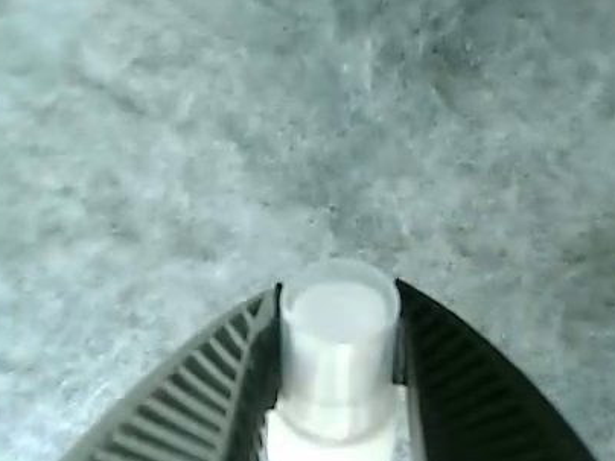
**How far is point <334, 365> away from the grey desk at pixel <612, 168>? Use a full sentence.**
The vector from point <334, 365> to the grey desk at pixel <612, 168> has a length of 3.9 in.

**How far is point <203, 365> away from point <436, 350>? Use a full sentence.**
The vector from point <203, 365> to point <436, 350> has a length of 1.5 in.

**How far is point <580, 219> away from point <60, 145>? Use a full sentence.**
The vector from point <580, 219> to point <60, 145> has a length of 5.3 in.

**How far is point <475, 166> away from point <44, 270>? Use a full sentence.**
The vector from point <475, 166> to point <44, 270> has a length of 4.7 in.

**3 in — is point <60, 145> closer than that to the camera? (Y/N)**
N.

**Give the depth of point <203, 365> relative to the camera. Use a full sentence.**
The z-distance from the camera to point <203, 365> is 4.4 in.

